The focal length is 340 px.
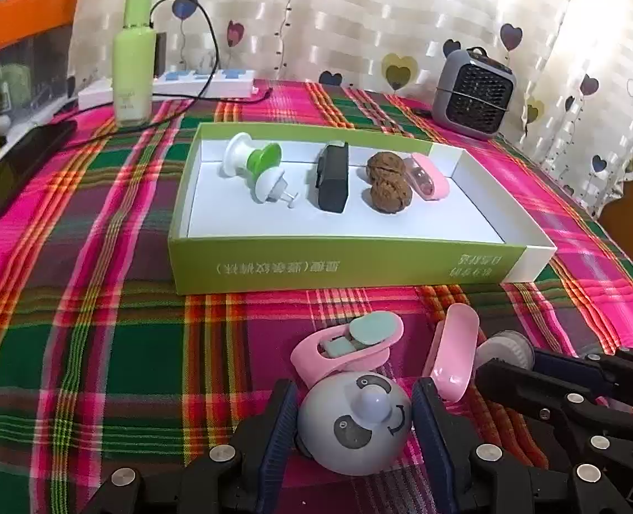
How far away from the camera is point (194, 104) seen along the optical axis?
1.240 feet

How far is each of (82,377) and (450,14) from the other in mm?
716

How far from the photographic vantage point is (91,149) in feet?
0.887

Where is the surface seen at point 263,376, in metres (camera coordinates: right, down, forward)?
(-0.023, 0.050, 0.138)

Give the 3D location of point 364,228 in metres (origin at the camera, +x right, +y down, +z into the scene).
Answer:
(0.032, -0.019, 0.226)

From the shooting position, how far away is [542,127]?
0.641 m

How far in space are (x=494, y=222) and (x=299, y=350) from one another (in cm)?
21.3

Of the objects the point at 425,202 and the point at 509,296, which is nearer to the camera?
the point at 509,296

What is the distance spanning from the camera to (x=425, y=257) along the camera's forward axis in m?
0.175

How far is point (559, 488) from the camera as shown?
5.1 cm

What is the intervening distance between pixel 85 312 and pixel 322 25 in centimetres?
55.2

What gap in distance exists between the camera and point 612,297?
0.229 m

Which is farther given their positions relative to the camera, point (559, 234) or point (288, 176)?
point (559, 234)

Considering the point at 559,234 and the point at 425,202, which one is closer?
the point at 425,202

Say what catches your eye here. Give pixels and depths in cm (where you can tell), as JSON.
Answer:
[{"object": "heart-print curtain", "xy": [409, 6]}, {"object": "grey panda-face toy", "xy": [354, 431], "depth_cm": 9.9}]

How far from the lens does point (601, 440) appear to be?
66 millimetres

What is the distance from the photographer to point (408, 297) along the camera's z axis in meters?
0.186

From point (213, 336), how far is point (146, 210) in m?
0.115
